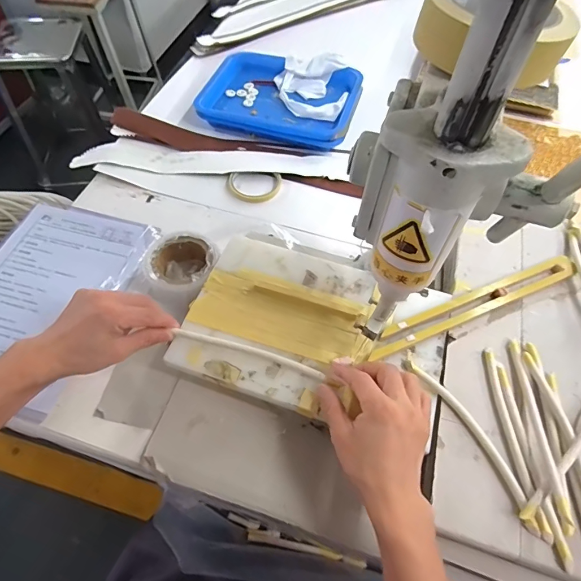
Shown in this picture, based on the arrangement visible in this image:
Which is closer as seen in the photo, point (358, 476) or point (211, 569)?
point (358, 476)

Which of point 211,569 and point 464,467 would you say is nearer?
point 464,467

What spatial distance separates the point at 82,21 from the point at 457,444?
162.7 centimetres

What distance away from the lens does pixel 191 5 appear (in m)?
1.980

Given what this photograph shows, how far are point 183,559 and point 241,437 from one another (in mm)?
145

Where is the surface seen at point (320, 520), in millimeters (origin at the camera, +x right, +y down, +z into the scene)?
(31, 242, 424)

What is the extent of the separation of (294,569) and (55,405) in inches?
13.15

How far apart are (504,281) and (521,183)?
9.71 inches

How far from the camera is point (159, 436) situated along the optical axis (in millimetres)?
460

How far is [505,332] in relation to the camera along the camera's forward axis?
18.81 inches

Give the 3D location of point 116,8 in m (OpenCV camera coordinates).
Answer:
(-0.641, -1.037, 1.487)

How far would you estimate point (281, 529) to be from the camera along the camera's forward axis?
1.880ft

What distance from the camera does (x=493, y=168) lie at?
0.790 feet

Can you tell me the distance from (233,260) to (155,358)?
0.519 ft

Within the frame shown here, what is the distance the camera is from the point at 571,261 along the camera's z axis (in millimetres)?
528

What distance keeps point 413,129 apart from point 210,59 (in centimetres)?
76.6

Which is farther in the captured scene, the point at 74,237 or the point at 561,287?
the point at 74,237

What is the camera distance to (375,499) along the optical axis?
1.142ft

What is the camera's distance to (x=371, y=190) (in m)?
0.299

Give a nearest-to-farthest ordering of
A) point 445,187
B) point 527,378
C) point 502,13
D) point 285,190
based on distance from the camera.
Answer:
point 502,13 < point 445,187 < point 527,378 < point 285,190

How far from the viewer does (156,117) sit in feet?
2.455

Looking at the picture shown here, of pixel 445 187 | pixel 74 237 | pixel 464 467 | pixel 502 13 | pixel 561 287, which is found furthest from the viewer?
pixel 74 237

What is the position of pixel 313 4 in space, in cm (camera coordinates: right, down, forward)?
(5.5, -69.3, 99.1)
